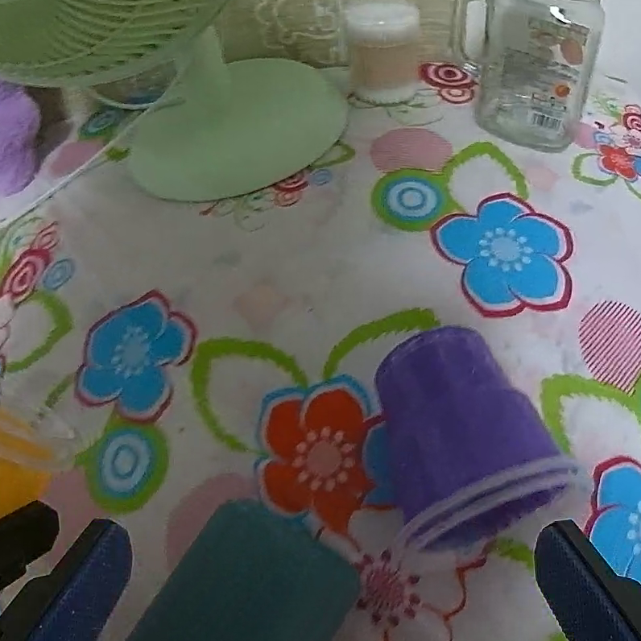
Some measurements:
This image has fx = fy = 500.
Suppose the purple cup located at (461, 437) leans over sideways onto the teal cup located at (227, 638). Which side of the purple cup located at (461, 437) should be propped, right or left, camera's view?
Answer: left
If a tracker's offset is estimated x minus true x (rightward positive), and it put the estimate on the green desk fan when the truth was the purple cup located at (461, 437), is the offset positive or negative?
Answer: negative
